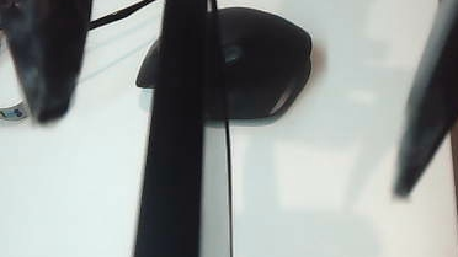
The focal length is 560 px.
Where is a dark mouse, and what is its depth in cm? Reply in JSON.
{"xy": [266, 49], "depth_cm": 36.3}
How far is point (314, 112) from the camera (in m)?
0.37
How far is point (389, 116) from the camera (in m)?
0.36
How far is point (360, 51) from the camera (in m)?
0.39
